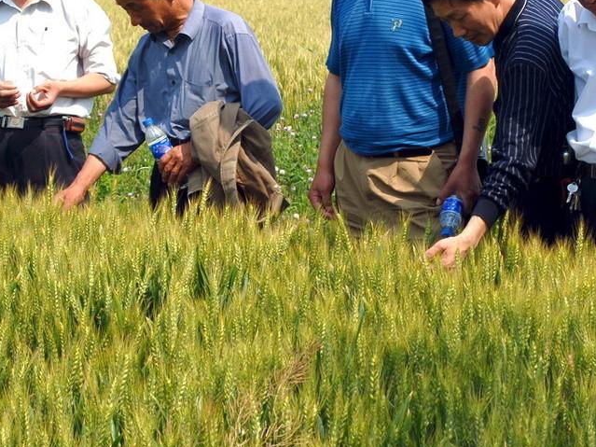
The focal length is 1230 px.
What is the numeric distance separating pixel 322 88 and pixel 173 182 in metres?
7.39

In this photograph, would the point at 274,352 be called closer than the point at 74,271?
Yes

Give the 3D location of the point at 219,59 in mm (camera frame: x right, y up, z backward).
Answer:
(-302, 634, -4781)

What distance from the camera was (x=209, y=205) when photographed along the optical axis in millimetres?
4681

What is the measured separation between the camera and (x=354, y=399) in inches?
97.4

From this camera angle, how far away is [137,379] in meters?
2.76

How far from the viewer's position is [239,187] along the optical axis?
15.5ft

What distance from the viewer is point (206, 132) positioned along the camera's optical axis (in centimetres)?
451

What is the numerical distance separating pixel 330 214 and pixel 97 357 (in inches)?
74.4

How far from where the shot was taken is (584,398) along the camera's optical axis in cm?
239

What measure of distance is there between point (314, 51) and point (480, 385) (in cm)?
1330

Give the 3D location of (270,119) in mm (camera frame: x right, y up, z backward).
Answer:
(-108, 402, -4797)

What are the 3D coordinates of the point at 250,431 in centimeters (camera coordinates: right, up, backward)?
(-9, -41, -241)

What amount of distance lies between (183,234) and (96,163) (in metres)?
1.09

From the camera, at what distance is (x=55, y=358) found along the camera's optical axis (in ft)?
9.36

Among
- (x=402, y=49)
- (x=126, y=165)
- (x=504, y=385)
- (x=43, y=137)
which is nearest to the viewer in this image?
(x=504, y=385)

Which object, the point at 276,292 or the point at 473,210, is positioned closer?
the point at 276,292

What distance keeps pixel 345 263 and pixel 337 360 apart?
2.82 ft

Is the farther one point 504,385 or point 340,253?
point 340,253

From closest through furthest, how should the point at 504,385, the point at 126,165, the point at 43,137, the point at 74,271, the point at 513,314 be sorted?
the point at 504,385 → the point at 513,314 → the point at 74,271 → the point at 43,137 → the point at 126,165

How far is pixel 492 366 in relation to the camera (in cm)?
263

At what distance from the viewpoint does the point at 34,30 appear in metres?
5.40

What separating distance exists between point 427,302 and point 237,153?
61.4 inches
